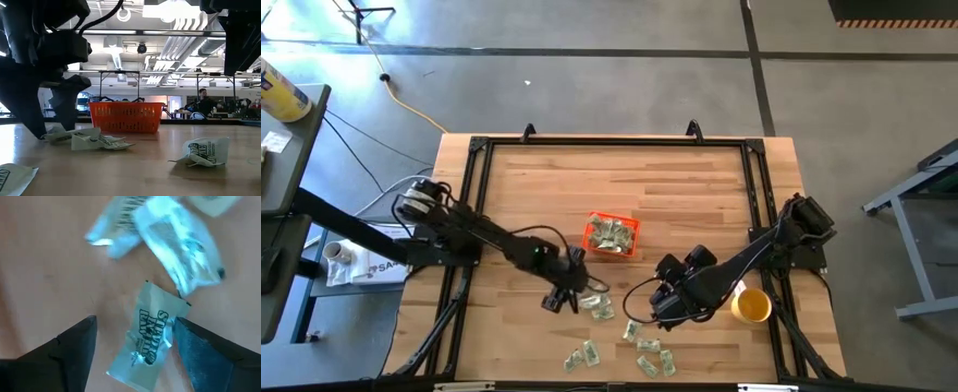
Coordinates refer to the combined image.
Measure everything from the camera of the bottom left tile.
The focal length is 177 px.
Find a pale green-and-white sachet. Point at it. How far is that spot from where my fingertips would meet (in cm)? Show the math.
Where the fingertips would meet: pixel (138, 326), depth ≈ 11.0 cm
Pale green-and-white sachet: pixel (148, 338), depth ≈ 10.7 cm
Ahead = object depth − fingertip depth = 10.7 − 11.0 = -0.3 cm
Right of the fingertips ≈ 0.5 cm
Down from the fingertips ≈ 0.7 cm
Distance = √(ahead² + right² + down²) = √((-0.3)² + 0.5² + 0.7²) = 0.9 cm
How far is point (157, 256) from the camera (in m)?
0.108
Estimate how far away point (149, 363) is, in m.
0.107
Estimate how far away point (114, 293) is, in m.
0.113
